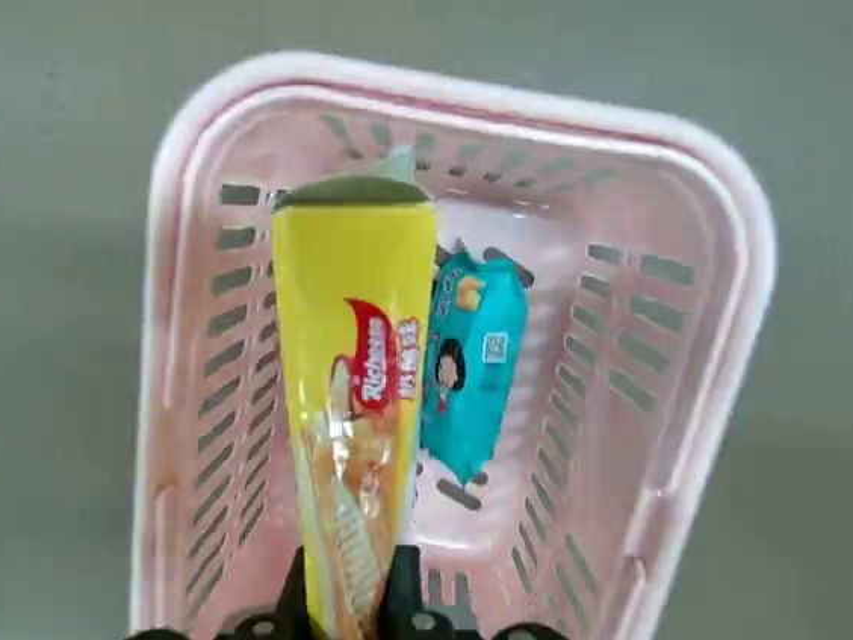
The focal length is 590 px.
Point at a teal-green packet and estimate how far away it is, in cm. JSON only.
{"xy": [471, 363], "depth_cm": 29.8}
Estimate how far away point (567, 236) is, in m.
0.32
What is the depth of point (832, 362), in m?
0.34
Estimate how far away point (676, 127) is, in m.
0.17
